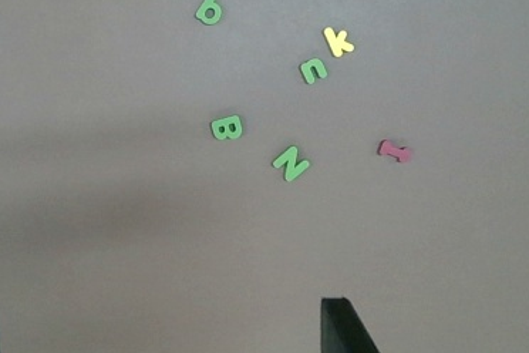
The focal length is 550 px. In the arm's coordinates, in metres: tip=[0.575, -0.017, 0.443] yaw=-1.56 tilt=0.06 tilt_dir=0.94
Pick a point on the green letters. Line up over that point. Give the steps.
Green letters: at (226, 130)
Where the gripper would land: (201, 128)
Error right in the picture ≈ 0.028 m
Error up in the picture ≈ -0.002 m
Picture right, in the arm's axes = (cos(yaw), sin(yaw)) = (cos(-1.56), sin(-1.56)) = (0.011, -1.000)
Picture up, in the arm's axes = (-sin(yaw), cos(yaw)) = (1.000, 0.011)
Move = error right · picture right + error up · picture up = 0.028 · (0.011, -1.000) + (-0.002) · (1.000, 0.011) = (-0.002, -0.028) m
Target = tip + move = (0.575, -0.017) + (-0.002, -0.028) = (0.573, -0.045) m
Distance to move = √((-0.002)² + (-0.028)²) = 0.028 m
Already lined up (within 0.02 m)? 0.028 ≥ 0.02, so no
